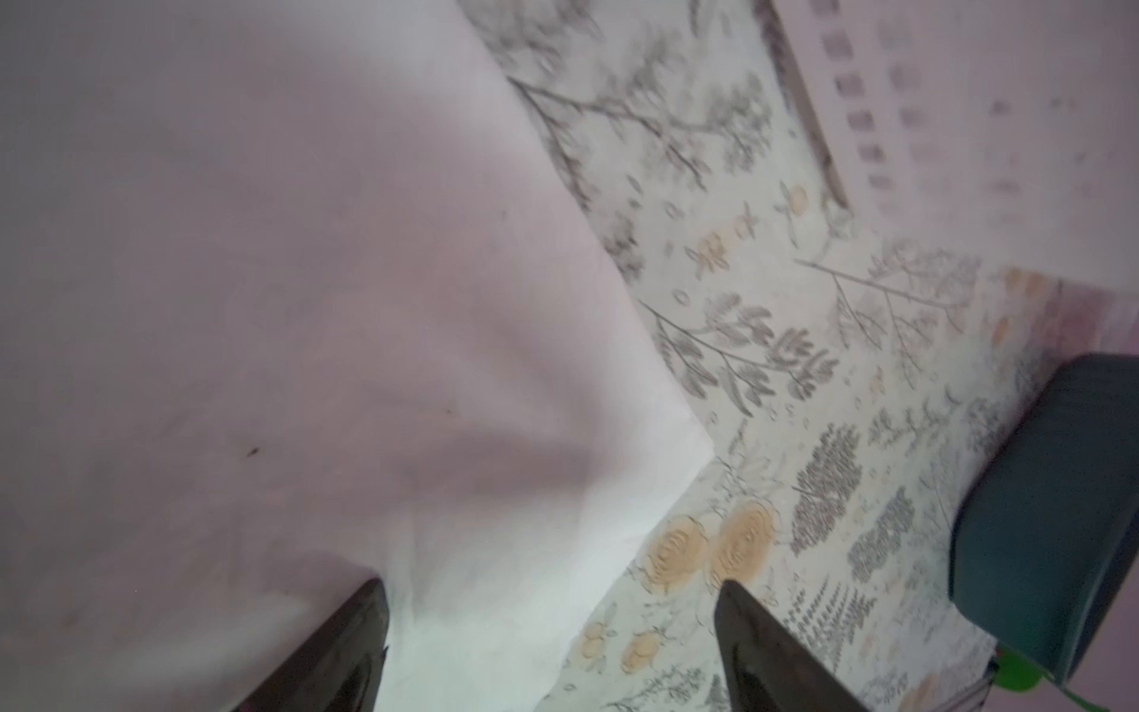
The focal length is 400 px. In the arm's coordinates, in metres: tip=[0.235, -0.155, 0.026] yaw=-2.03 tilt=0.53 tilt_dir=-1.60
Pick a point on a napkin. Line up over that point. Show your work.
Napkin: pixel (278, 277)
Going straight down, the gripper lands at: (514, 552)
Offset right in the picture ≈ -0.046 m
Offset up in the picture ≈ 0.070 m
Picture right, in the arm's axes = (cos(yaw), sin(yaw)) = (cos(-2.03), sin(-2.03)) = (-0.443, -0.896)
Picture up, in the arm's axes = (-sin(yaw), cos(yaw)) = (0.896, -0.443)
Move = offset right * picture right + offset up * picture up = -0.046 * (-0.443, -0.896) + 0.070 * (0.896, -0.443) = (0.083, 0.010) m
New position = tip + move = (0.235, -0.155) + (0.083, 0.010) = (0.318, -0.145) m
Distance to move = sqrt(0.083^2 + 0.010^2) = 0.084 m
Lined up already (within 0.02 m)? 0.084 >= 0.02, so no
